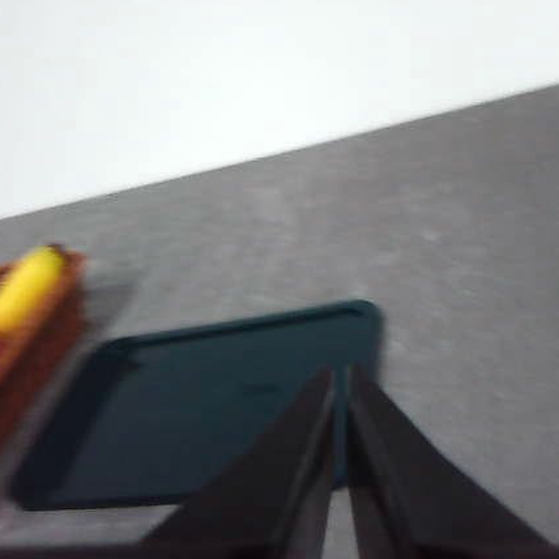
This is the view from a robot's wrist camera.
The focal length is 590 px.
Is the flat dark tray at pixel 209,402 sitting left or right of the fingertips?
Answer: left
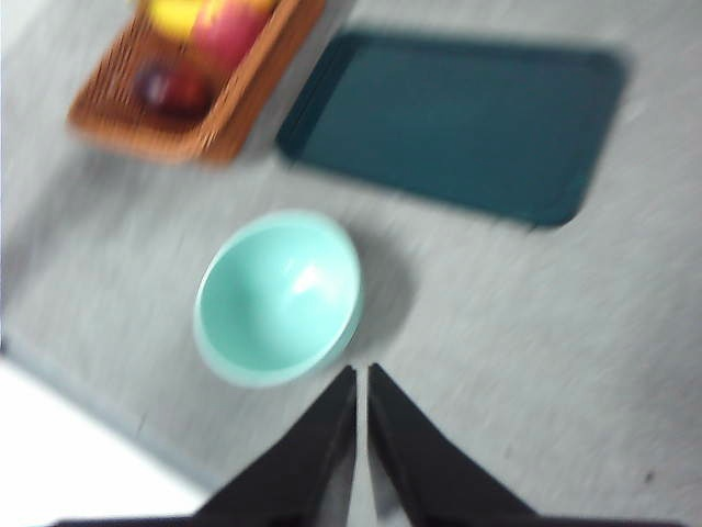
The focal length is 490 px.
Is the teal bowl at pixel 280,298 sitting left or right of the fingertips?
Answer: left
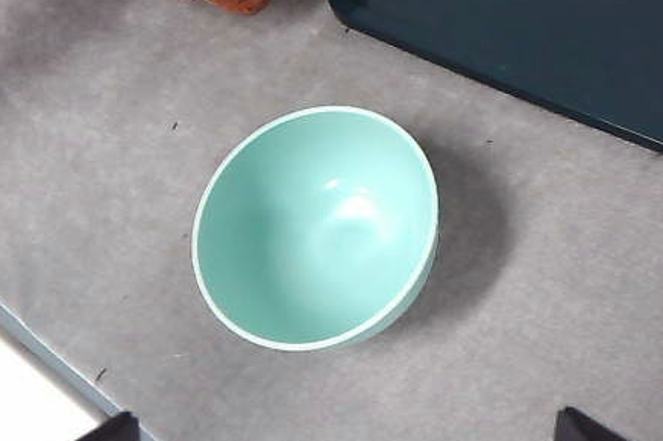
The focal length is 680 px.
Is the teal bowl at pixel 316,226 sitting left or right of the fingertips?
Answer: left
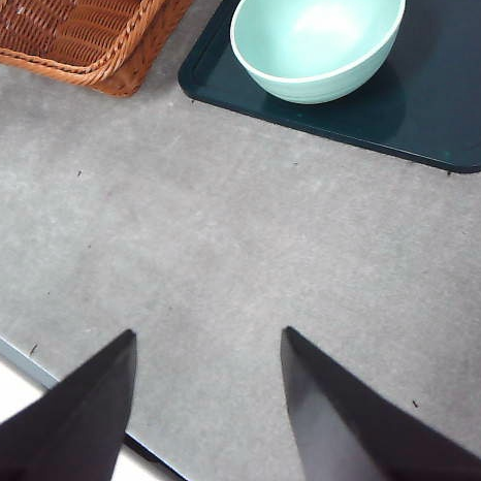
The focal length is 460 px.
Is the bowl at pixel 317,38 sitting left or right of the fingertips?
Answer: right
